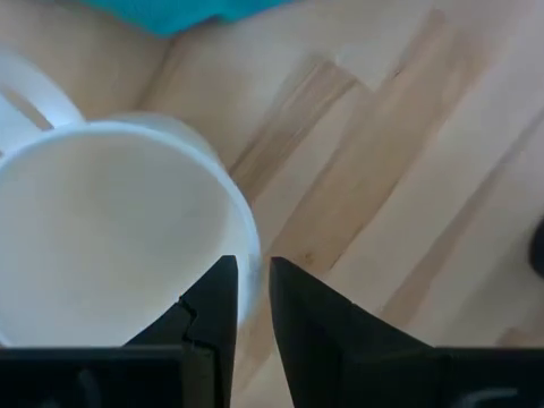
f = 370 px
[request] Is the mug less than 0.2 m from the gripper's fingertips? (yes/no)
[reply] yes
